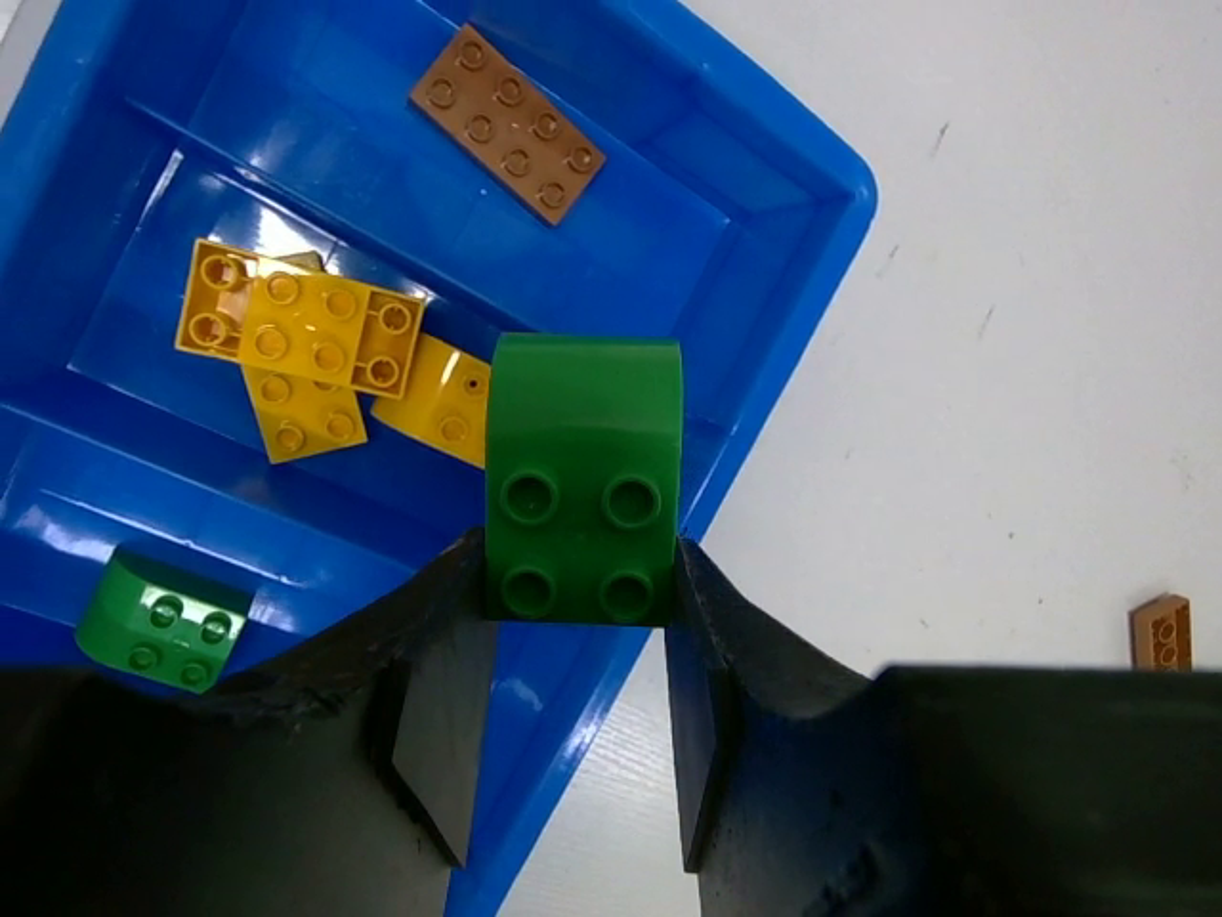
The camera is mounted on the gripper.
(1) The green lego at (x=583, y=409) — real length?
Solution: Measured end to end, the green lego at (x=583, y=409) is approximately 4.8 centimetres.
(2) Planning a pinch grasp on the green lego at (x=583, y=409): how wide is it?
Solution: The real-world width of the green lego at (x=583, y=409) is close to 3.1 centimetres.
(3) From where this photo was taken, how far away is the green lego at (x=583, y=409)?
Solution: The distance from the camera to the green lego at (x=583, y=409) is 12.1 centimetres.
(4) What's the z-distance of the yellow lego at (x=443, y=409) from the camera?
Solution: The distance from the camera to the yellow lego at (x=443, y=409) is 23.9 centimetres.
